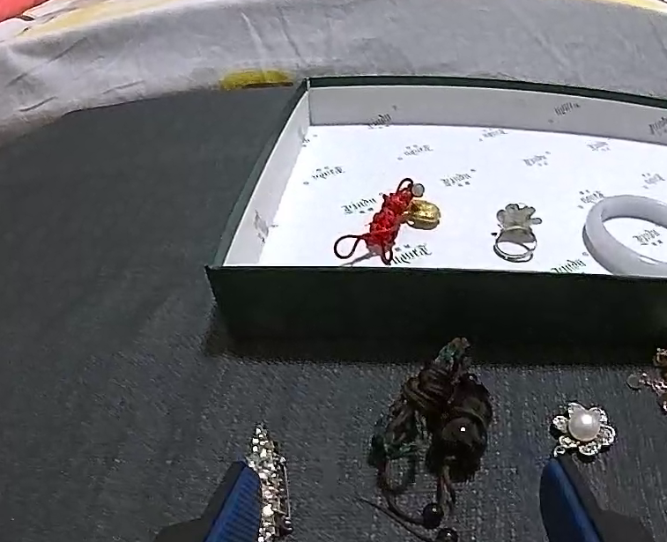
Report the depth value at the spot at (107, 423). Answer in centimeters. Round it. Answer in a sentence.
The camera is separated from the spot at (107, 423) by 18 centimeters.

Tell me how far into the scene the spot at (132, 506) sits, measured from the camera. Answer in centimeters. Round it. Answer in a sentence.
Seen from the camera, the spot at (132, 506) lies at a depth of 16 centimeters.

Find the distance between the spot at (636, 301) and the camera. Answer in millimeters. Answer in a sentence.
The spot at (636, 301) appears at a camera distance of 172 millimeters.

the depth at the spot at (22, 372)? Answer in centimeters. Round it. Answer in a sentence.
The spot at (22, 372) lies at roughly 21 centimeters from the camera.

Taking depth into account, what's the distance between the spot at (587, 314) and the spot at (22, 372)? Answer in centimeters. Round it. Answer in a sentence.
The spot at (587, 314) and the spot at (22, 372) are 23 centimeters apart.

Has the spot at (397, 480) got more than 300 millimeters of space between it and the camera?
nope

